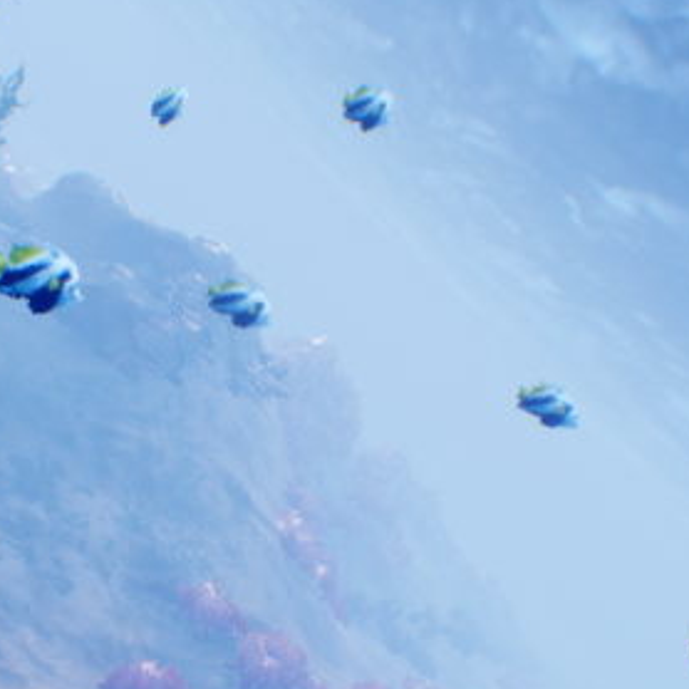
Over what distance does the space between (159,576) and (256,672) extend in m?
2.75

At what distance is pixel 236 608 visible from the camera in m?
15.2

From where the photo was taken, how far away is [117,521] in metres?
15.1

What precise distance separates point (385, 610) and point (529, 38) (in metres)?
17.4

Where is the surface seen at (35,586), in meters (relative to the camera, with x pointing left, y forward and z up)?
(5.23, 12.34, -4.11)

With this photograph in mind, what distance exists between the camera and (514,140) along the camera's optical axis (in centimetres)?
2633

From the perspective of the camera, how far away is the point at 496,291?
47.8 meters

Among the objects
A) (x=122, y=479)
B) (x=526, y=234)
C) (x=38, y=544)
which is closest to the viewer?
(x=38, y=544)

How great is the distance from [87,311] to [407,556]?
1684cm

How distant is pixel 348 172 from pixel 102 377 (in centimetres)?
3739

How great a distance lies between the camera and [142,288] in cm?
1921

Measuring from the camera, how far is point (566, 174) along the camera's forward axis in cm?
2548

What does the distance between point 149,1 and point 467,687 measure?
49818 mm

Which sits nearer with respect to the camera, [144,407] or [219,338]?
[144,407]

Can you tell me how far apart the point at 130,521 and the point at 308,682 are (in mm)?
4735

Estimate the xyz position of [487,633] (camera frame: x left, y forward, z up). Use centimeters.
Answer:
(-678, 4017, -1452)

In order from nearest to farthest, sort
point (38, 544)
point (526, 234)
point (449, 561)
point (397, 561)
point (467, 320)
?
point (38, 544) → point (397, 561) → point (526, 234) → point (449, 561) → point (467, 320)

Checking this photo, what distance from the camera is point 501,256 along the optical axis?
39.9 m

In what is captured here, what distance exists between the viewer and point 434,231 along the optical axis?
4733 cm

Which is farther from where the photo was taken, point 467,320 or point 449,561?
point 467,320

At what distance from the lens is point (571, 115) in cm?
2200

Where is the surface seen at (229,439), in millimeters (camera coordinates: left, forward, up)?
(2917, 19338, -2409)

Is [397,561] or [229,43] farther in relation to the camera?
[229,43]
